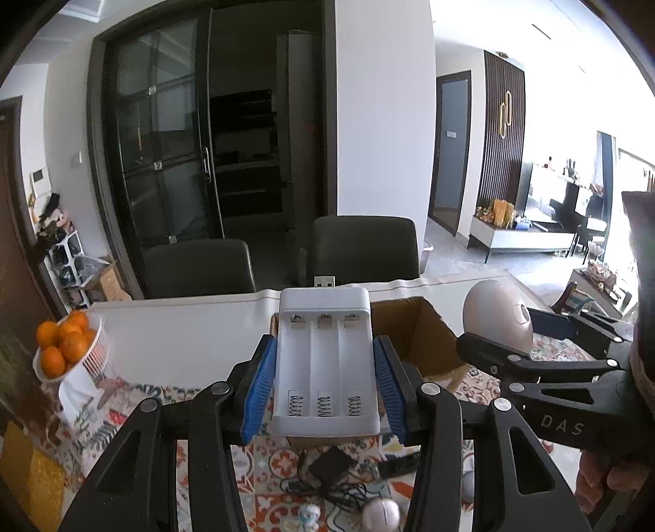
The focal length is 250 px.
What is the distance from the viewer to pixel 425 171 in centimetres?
136.6

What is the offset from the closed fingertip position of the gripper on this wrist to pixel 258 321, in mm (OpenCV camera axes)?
(-153, 64, 432)

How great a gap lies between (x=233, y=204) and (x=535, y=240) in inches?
153.26

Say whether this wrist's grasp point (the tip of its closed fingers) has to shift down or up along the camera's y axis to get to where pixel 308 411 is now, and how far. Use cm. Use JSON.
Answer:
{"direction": "down", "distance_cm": 2.4}

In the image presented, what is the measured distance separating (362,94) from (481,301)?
1.380m

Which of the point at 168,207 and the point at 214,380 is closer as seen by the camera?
the point at 214,380

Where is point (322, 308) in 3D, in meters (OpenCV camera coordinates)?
(-0.001, 0.015, 0.125)

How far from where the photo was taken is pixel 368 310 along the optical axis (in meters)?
0.126

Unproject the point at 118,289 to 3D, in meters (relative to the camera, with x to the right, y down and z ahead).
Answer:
(-1.523, 0.085, 1.399)

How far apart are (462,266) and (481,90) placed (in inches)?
77.56

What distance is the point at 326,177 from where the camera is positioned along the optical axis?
1323 millimetres

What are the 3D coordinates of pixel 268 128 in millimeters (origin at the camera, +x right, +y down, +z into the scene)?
(-716, -1904, 2732)

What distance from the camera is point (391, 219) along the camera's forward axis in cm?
82.8

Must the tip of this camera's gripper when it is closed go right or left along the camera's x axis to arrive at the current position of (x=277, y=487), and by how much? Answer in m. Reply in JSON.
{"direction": "left", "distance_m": 0.065}

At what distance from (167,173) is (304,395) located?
1.668m

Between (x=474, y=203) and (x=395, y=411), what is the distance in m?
2.973

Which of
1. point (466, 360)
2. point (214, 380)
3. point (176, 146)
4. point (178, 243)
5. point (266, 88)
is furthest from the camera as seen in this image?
point (266, 88)

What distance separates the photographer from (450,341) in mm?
305

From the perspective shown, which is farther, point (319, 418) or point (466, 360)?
point (466, 360)

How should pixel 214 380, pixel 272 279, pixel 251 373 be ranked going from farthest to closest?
pixel 272 279
pixel 214 380
pixel 251 373

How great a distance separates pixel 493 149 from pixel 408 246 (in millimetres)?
2331

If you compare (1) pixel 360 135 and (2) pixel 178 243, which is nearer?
(2) pixel 178 243

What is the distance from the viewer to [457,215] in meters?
2.751

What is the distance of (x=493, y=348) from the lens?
11.6 centimetres

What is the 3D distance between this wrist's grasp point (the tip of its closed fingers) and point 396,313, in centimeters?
27.2

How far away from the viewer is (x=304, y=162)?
1459mm

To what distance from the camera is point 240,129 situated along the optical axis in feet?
8.792
